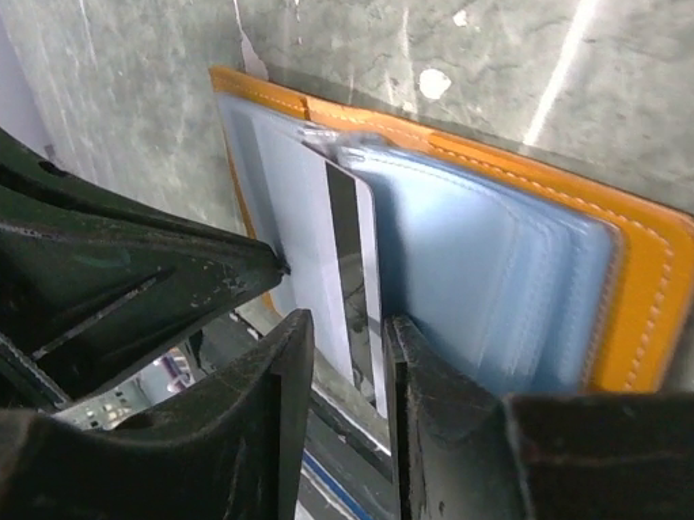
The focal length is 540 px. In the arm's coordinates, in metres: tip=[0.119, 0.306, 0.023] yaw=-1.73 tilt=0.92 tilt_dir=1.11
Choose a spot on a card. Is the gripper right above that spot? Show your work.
Card: at (333, 240)
Spot straight below the gripper: (365, 313)
Offset right in the picture ≈ -0.014 m
Offset up in the picture ≈ 0.017 m
Picture right, in the arm's axes = (cos(yaw), sin(yaw)) = (cos(-1.73), sin(-1.73)) = (-0.159, -0.987)
Picture up, in the arm's axes = (-sin(yaw), cos(yaw)) = (0.987, -0.159)
Move = offset right * picture right + offset up * picture up = -0.014 * (-0.159, -0.987) + 0.017 * (0.987, -0.159) = (0.019, 0.011) m
Target = tip + move = (0.119, 0.306) + (0.019, 0.011) = (0.138, 0.317) m
Length of the move = sqrt(0.019^2 + 0.011^2) = 0.022 m
Lined up (within 0.02 m)? 0.022 >= 0.02, so no
